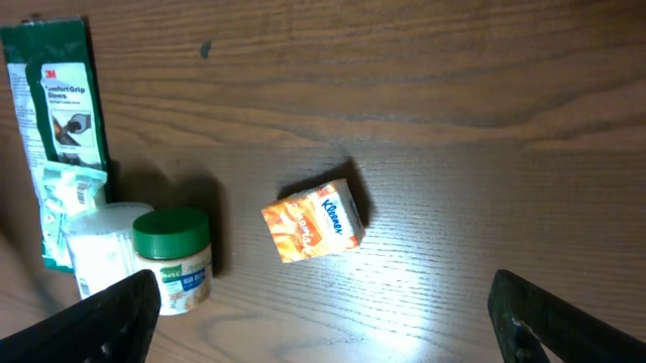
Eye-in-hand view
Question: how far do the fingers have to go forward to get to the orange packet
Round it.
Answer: 15 centimeters.

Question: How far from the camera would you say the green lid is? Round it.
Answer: 28 centimeters.

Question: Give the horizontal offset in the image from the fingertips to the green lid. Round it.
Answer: Left: 13 centimeters.

